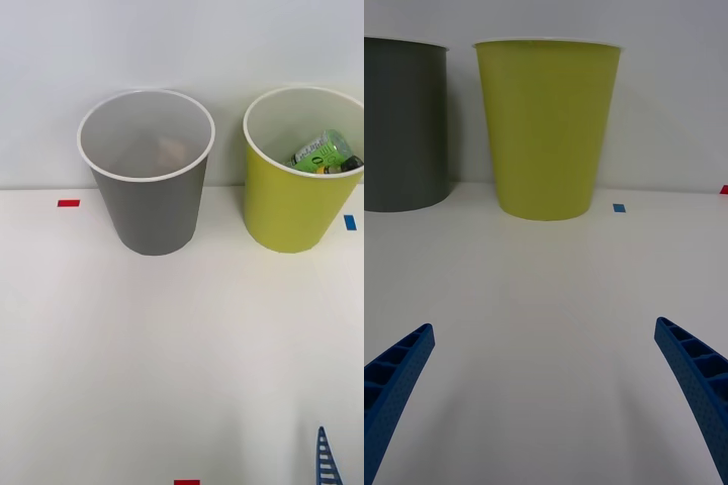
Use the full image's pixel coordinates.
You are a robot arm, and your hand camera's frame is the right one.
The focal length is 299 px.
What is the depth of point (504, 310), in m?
0.274
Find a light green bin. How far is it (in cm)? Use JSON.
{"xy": [547, 130], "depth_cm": 37.9}
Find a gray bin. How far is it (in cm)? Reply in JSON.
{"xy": [402, 125], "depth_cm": 41.4}
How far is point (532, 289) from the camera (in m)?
0.303
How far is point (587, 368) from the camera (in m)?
0.221
